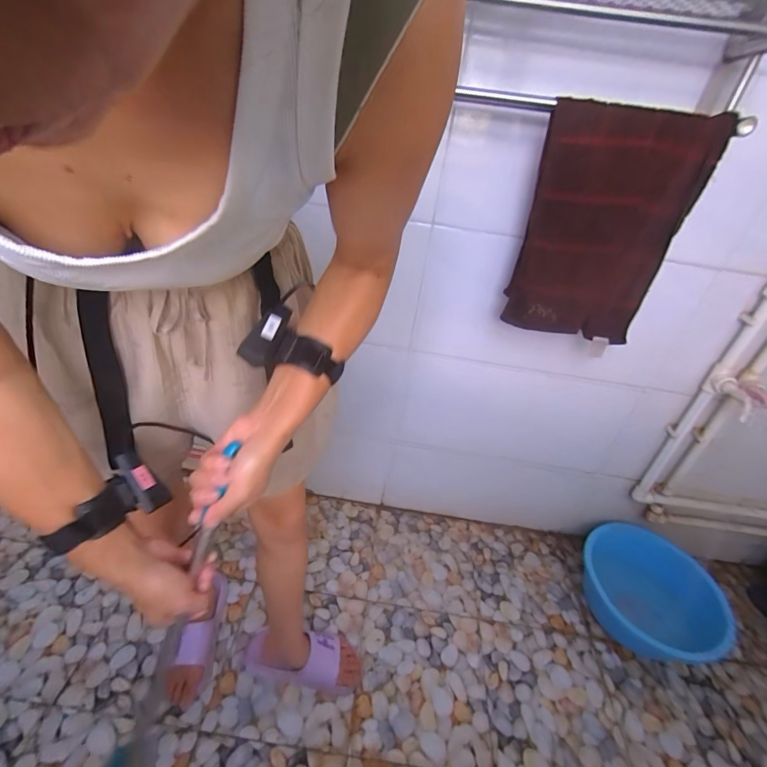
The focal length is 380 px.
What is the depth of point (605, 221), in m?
0.627
